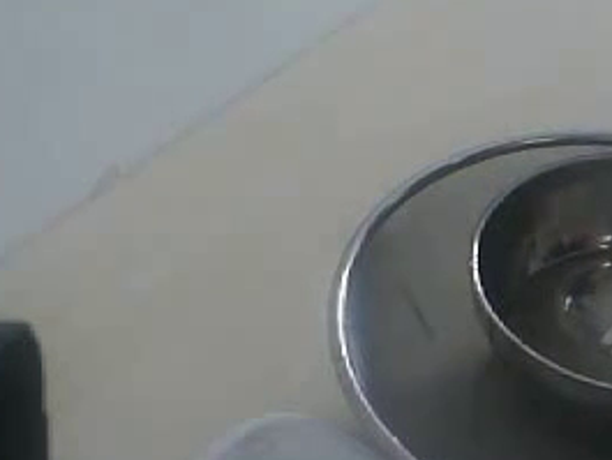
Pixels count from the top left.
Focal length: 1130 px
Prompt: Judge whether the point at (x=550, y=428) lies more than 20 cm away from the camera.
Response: Yes.

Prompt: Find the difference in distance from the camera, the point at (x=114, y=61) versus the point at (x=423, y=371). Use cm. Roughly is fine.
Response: 12 cm.

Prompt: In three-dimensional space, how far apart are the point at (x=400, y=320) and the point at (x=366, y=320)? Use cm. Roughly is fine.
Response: 3 cm.

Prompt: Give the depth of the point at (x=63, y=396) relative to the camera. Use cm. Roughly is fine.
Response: 53 cm.

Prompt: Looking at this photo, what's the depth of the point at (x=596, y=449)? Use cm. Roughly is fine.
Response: 44 cm.

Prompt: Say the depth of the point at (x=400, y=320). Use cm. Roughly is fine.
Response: 48 cm.

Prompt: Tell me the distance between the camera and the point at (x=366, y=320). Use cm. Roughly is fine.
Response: 46 cm.

